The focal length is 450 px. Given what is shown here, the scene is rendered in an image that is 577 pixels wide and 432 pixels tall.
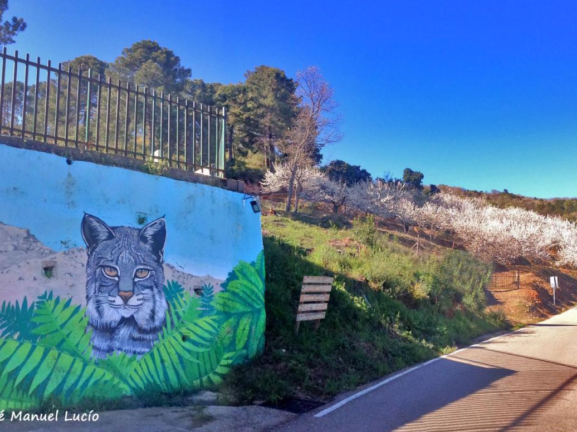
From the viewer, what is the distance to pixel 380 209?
42.4 meters

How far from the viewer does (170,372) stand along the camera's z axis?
259 inches

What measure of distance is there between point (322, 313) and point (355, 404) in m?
3.13

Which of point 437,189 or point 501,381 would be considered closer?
point 501,381

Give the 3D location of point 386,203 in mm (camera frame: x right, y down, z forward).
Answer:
(9385, -1238, 42670)

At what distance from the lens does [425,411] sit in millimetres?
6425

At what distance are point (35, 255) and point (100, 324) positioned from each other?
123 centimetres

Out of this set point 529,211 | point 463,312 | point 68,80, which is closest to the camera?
point 68,80

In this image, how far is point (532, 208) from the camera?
3021 inches

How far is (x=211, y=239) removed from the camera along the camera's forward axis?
25.3 feet

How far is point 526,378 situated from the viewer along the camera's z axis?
8819 mm

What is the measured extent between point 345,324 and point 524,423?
536cm

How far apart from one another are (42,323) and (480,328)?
16.1 m

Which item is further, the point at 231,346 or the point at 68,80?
the point at 231,346

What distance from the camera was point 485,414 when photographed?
250 inches

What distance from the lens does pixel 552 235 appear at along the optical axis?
49133mm

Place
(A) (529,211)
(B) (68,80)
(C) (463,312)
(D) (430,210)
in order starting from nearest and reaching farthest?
(B) (68,80) < (C) (463,312) < (D) (430,210) < (A) (529,211)

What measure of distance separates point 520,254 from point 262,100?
978 inches

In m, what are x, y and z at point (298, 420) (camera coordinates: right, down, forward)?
(0.14, 2.78, 6.07)

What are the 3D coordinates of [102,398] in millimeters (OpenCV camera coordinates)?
(-2383, 2337, 5759)

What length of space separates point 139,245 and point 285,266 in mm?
5464

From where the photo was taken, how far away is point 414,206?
147 ft
